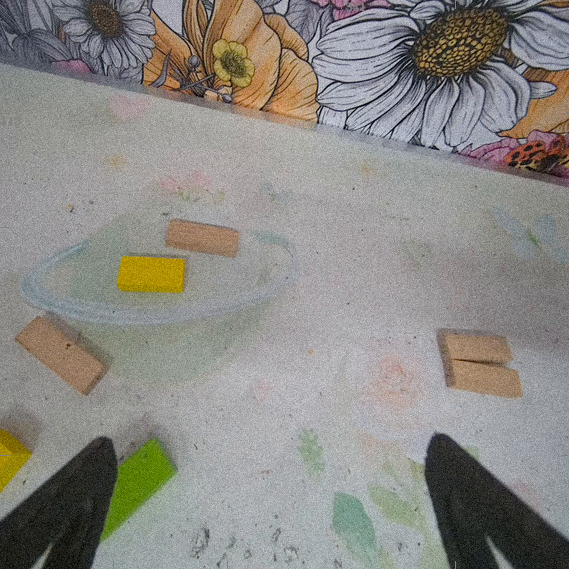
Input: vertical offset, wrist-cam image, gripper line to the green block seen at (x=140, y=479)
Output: In the eye-in-hand camera, the up/down gap between the gripper's aim and the green block seen at (x=140, y=479) is 0.137 metres down.
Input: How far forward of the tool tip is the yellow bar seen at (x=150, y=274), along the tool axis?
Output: The approach-axis offset between the TCP and the yellow bar seen at (x=150, y=274) is 0.221 metres.
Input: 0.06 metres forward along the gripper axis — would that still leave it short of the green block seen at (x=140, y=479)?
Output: yes
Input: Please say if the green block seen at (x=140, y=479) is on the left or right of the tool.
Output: In the photo, the green block seen at (x=140, y=479) is found to the left of the gripper.
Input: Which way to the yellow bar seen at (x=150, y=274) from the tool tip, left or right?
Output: Compared with the jaws, the yellow bar seen at (x=150, y=274) is off to the left.
